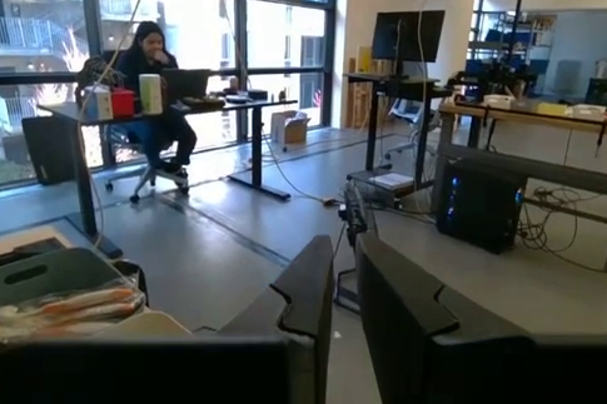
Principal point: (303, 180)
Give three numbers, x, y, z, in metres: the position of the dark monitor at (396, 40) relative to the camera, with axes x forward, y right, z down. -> (3.003, 0.634, -1.023)
